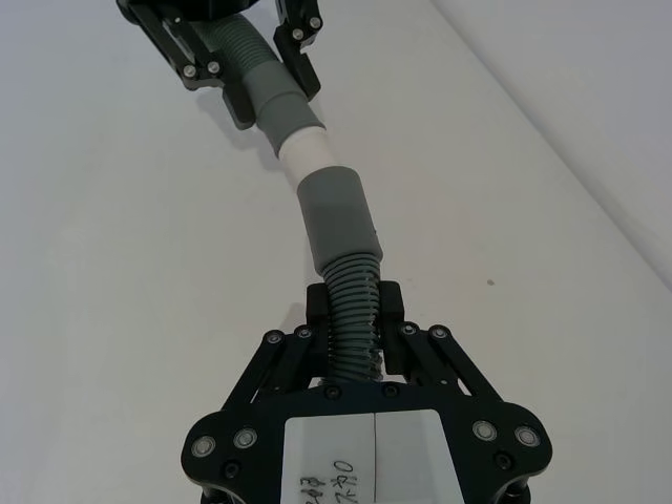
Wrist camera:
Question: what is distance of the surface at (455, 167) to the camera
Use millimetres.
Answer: 318 mm

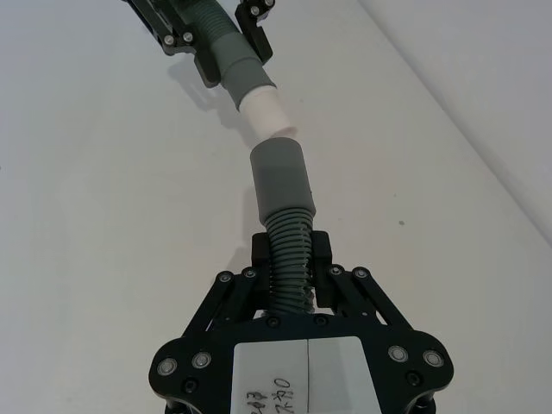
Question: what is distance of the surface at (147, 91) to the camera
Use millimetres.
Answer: 305 mm

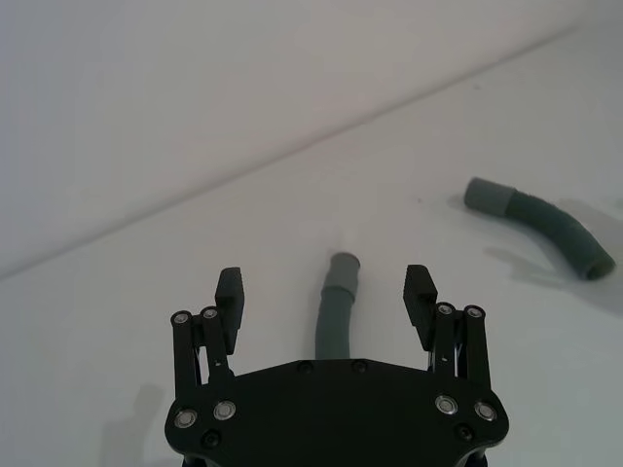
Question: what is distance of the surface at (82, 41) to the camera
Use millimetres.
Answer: 262 mm

